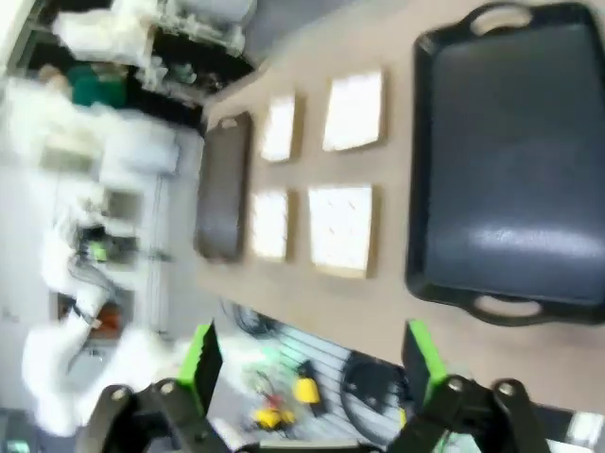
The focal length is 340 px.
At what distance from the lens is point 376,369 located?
2.124ft

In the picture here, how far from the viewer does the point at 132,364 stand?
760 mm

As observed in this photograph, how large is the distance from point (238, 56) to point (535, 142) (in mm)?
2721

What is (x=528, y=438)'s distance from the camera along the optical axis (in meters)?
0.06

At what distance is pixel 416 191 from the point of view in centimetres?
44.7

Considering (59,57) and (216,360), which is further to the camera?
(59,57)

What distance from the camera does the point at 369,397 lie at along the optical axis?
65.9 cm

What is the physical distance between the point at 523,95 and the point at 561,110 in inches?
2.15

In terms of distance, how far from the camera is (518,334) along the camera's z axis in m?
0.34

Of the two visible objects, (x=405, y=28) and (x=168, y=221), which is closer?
(x=405, y=28)

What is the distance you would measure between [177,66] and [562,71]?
8.272 ft

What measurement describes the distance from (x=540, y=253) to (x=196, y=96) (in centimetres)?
314.5

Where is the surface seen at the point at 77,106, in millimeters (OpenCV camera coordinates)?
(-1792, -1004, 2132)

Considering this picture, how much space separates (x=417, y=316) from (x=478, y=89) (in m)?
0.32

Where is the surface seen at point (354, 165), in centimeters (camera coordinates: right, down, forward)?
(7.8, -11.5, 56.4)

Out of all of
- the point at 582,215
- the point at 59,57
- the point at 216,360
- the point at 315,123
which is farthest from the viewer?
the point at 59,57

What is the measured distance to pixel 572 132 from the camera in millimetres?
295

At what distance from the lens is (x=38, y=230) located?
3.07 metres

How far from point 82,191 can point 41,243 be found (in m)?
0.81

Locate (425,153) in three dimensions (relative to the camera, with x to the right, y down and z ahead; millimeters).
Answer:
(164, -112, 447)

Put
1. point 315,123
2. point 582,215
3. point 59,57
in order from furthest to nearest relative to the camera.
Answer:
1. point 59,57
2. point 315,123
3. point 582,215

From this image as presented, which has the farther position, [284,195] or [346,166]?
[284,195]

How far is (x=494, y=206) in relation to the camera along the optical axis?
37.0 centimetres
